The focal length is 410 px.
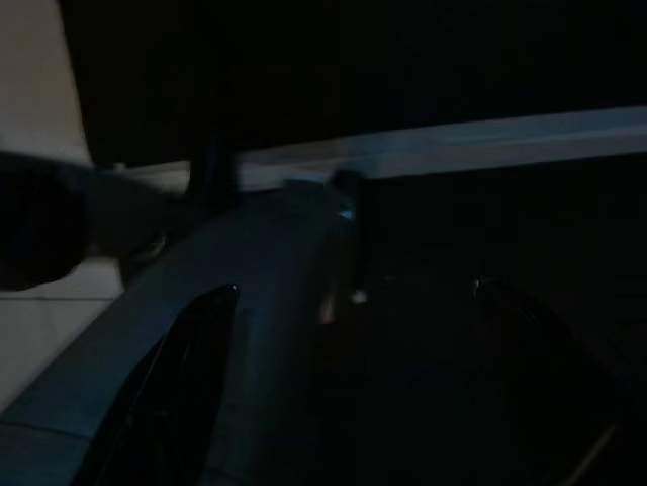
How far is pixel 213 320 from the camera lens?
0.312 feet

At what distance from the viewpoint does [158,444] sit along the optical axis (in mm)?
69

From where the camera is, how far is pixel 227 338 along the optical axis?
0.332ft

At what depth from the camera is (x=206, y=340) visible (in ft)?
0.290

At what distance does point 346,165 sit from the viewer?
0.588m

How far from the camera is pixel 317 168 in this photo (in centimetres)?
58.4
